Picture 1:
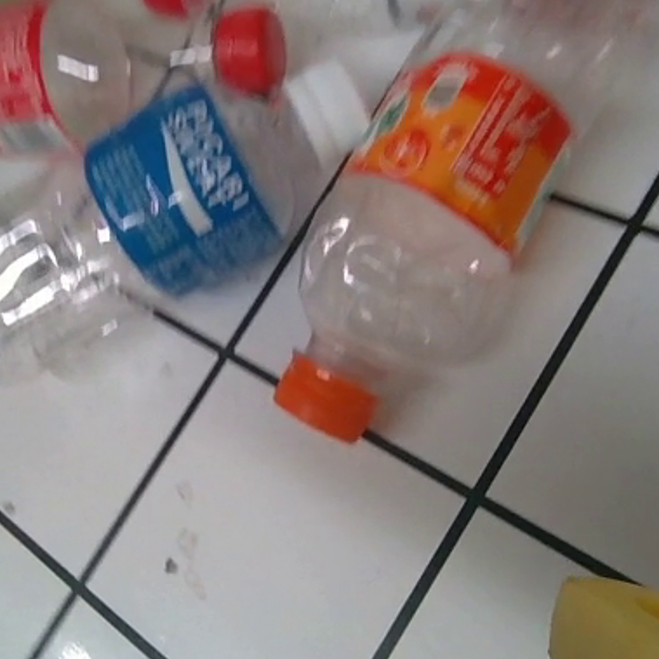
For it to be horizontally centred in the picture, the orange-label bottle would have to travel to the left.
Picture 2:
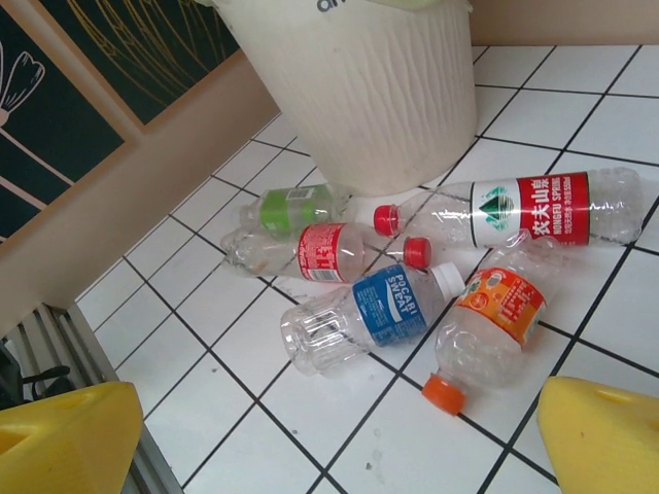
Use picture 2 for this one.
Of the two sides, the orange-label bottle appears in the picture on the right.
